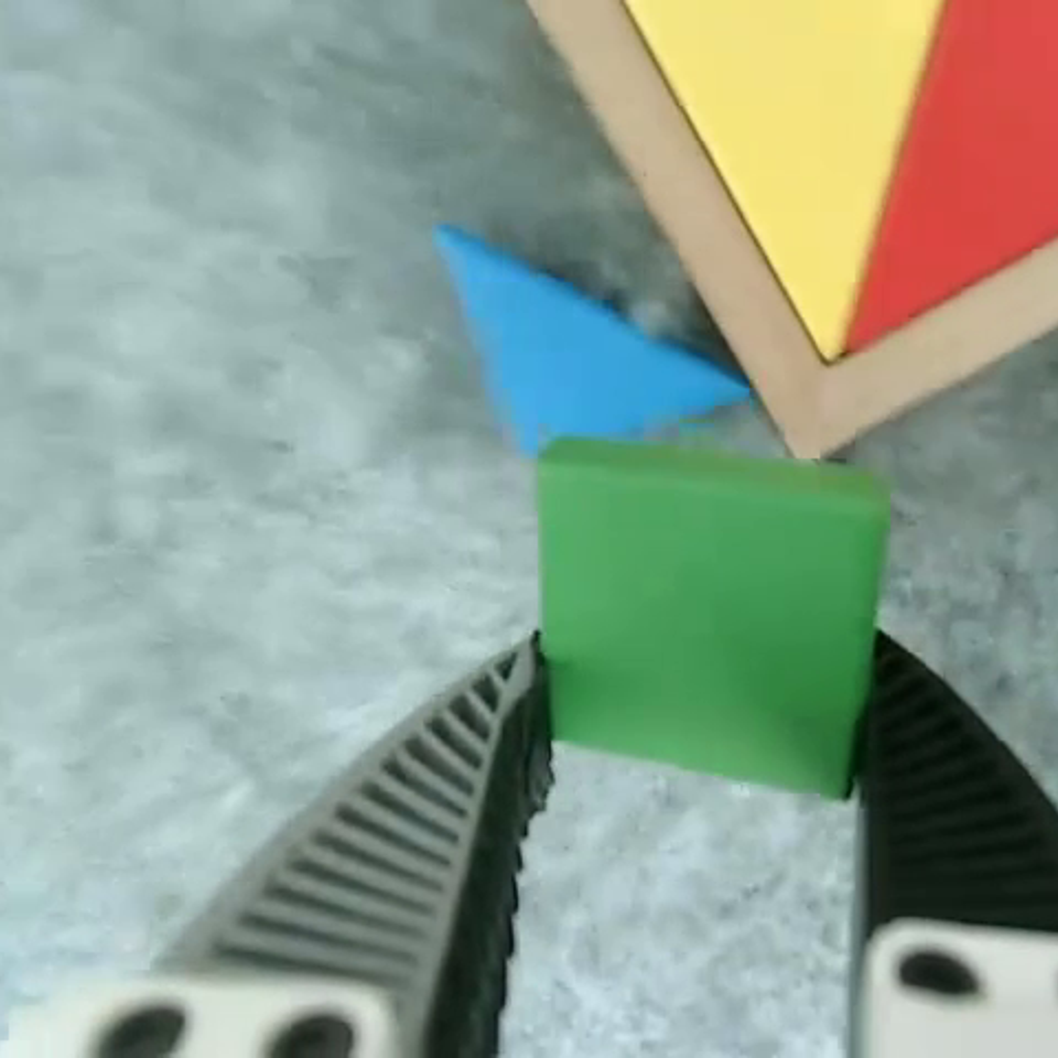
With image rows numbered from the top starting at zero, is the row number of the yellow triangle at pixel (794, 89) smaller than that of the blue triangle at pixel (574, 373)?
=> yes
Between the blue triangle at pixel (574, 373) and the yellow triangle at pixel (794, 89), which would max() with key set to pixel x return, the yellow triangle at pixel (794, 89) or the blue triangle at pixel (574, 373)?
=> the yellow triangle
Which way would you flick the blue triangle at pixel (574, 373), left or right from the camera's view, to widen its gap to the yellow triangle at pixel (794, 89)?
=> left
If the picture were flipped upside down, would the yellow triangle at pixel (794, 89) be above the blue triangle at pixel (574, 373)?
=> no
